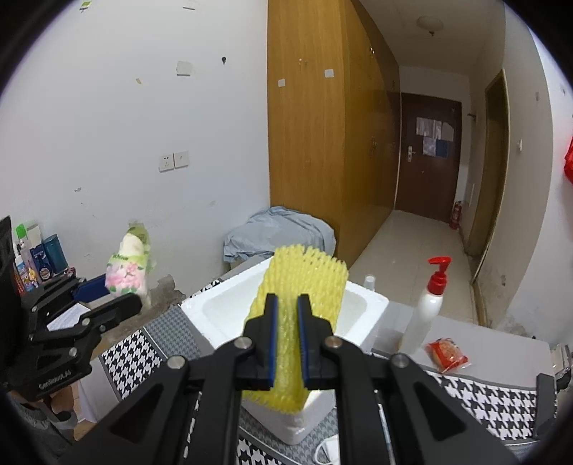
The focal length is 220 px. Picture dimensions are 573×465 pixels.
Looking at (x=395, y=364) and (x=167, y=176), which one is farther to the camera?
(x=167, y=176)

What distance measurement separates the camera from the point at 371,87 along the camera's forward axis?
4.575 ft

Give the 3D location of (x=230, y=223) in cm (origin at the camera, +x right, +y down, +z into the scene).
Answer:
(-37.1, -13.0, 141.3)

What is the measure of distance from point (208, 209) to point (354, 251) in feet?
4.200

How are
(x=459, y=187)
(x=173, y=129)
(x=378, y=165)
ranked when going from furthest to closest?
(x=459, y=187)
(x=378, y=165)
(x=173, y=129)

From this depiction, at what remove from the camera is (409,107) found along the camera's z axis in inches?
101.99

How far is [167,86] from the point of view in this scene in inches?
30.19

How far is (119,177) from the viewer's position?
749 millimetres

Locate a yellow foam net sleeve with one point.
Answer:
(298, 283)

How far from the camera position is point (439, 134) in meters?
2.482

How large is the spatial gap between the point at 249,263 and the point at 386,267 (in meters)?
1.683

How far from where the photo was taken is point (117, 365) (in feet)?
0.897

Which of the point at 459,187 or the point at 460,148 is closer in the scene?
the point at 460,148

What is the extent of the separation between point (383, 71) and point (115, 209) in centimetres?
261.3

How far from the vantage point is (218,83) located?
98.7cm

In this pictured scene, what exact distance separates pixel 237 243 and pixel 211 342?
1.144 metres

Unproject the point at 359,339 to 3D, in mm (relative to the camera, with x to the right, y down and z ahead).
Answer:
(67, 90, 183)

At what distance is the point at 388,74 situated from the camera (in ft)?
6.026
